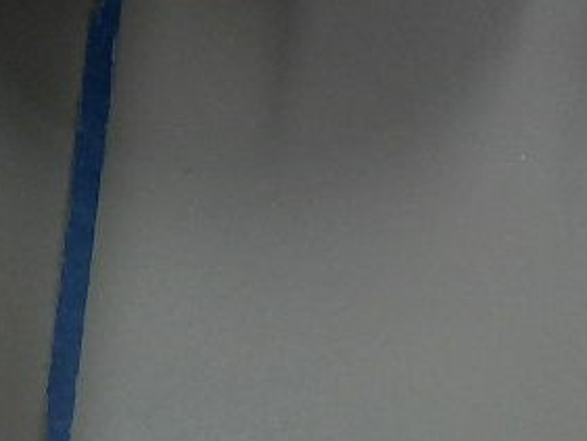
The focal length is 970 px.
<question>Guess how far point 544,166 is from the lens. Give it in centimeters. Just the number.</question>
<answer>33.1</answer>
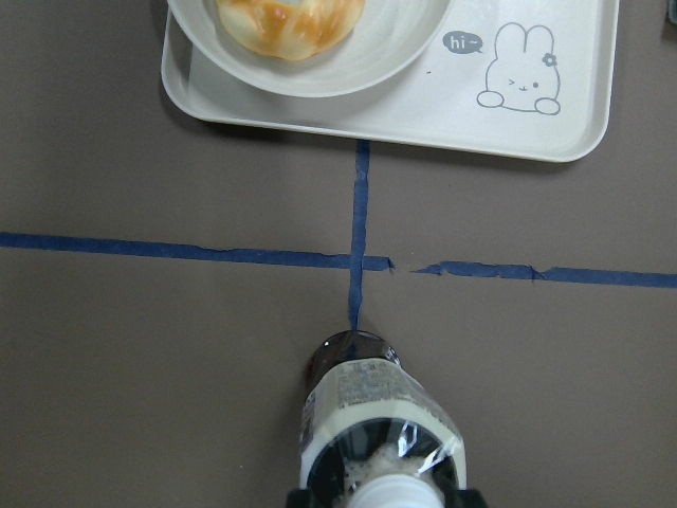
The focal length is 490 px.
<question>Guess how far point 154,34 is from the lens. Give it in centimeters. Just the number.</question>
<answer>34.5</answer>
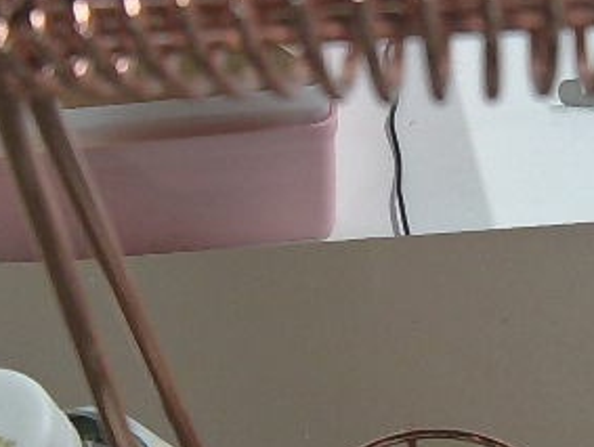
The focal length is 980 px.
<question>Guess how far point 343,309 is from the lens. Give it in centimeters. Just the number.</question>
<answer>47.9</answer>
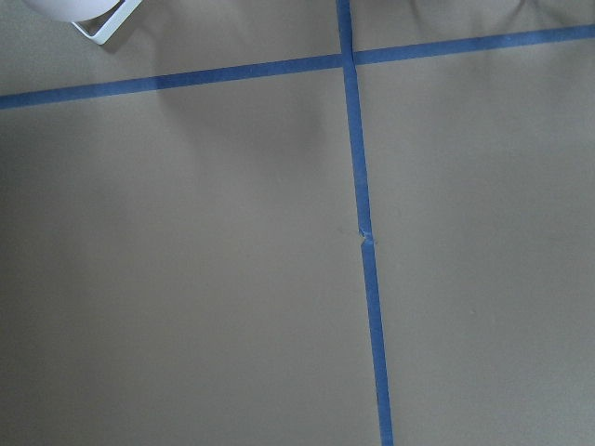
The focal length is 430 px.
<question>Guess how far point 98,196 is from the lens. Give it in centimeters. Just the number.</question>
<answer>33.7</answer>
